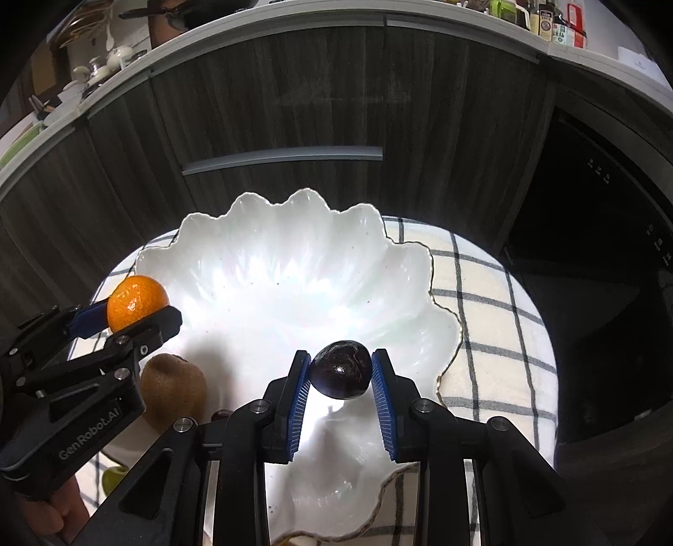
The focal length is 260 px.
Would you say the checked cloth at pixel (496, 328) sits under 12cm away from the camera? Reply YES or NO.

NO

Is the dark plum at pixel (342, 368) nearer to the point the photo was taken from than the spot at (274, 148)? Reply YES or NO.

YES

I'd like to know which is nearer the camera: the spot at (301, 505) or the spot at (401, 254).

the spot at (301, 505)

